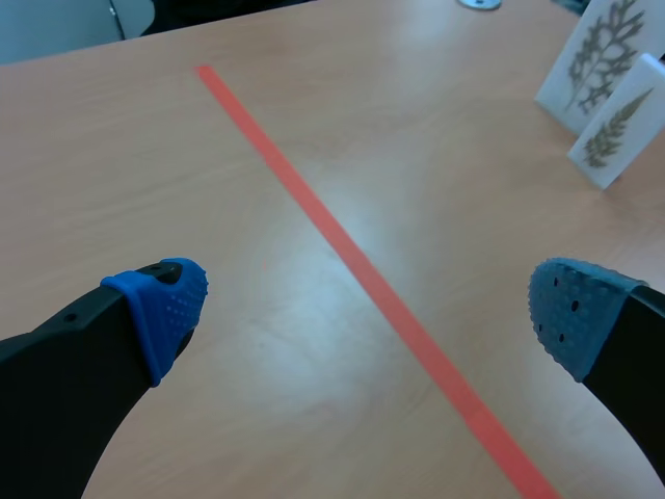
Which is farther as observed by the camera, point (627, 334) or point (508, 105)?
point (508, 105)

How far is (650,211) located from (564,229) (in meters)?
0.102

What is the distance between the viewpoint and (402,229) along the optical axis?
35.3cm

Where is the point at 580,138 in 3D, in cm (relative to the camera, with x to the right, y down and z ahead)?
(25.7, -12.5, 42.6)

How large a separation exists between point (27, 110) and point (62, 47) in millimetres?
699

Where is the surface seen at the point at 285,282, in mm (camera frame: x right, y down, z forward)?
(-39, 19, 315)

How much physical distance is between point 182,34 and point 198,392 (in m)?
0.438

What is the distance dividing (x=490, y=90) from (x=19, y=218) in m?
0.493

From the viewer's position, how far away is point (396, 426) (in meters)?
0.262

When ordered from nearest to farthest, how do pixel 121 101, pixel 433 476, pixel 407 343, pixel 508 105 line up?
pixel 433 476 < pixel 407 343 < pixel 121 101 < pixel 508 105

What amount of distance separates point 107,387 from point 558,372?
30.1cm

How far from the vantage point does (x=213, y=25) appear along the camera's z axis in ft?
1.678

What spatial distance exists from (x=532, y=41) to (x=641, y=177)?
253 millimetres

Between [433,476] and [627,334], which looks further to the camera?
[433,476]

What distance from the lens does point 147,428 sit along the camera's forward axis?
25.1 centimetres

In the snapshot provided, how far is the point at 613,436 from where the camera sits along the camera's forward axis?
0.270 meters

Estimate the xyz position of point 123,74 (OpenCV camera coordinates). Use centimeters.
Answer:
(-23.3, -20.1, 44.4)

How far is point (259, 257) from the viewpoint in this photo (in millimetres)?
327

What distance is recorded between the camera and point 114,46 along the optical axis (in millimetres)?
473

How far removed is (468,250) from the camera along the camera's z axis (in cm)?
34.7

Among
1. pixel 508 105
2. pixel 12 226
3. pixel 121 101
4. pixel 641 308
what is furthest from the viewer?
pixel 508 105

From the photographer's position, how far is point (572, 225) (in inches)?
14.68
